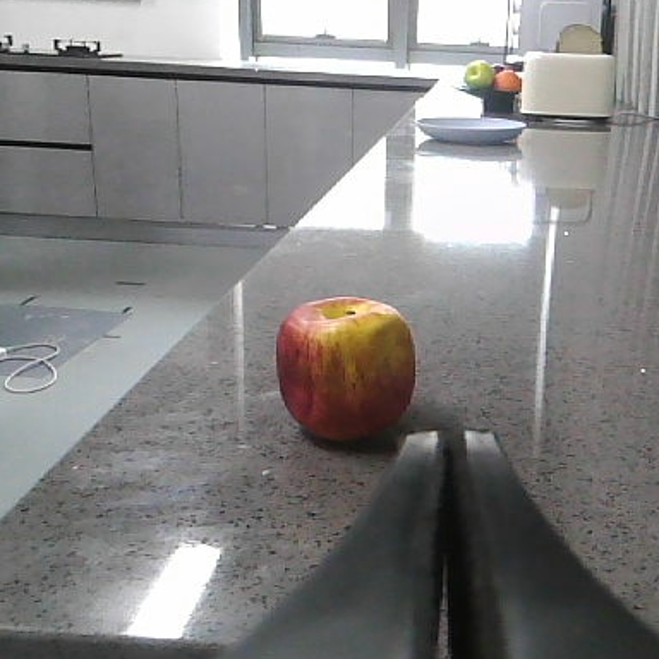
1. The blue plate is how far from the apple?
about 125.8 cm
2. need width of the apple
about 7.0 cm
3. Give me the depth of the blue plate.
about 162.6 cm
